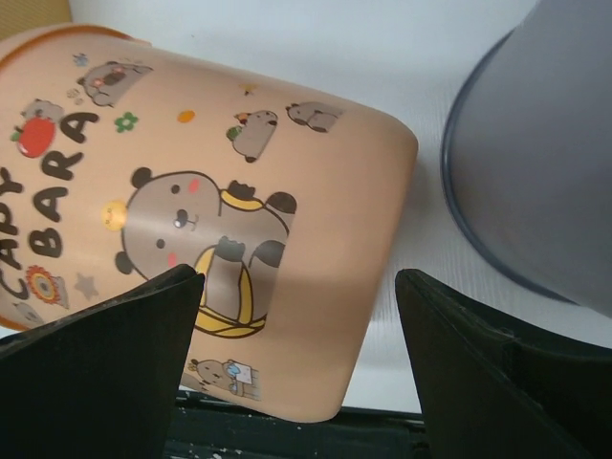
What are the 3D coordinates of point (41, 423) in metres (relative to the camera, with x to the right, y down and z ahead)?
(-0.044, 0.033, 0.062)

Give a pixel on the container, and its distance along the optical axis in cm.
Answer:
(239, 191), 16.1 cm

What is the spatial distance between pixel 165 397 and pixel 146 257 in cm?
7.3

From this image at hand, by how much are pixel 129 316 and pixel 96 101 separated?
14.4cm

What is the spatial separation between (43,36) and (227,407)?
1.257 ft

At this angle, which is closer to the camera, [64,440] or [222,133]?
[64,440]

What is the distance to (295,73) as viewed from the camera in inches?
14.61

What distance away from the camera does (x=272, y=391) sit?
0.175m

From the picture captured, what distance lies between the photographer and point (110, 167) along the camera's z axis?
17.6 centimetres

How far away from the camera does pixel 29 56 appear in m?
0.207

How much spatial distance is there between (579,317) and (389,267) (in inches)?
6.46

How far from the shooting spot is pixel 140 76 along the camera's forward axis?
194 mm

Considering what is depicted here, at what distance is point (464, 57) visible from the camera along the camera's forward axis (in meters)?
0.327

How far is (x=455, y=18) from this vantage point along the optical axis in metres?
0.327

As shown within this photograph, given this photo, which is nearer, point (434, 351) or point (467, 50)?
point (434, 351)

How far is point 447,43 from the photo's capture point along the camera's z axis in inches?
13.01

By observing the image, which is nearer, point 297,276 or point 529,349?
point 529,349

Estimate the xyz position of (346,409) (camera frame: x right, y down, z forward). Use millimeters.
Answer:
(44, 188, 383)
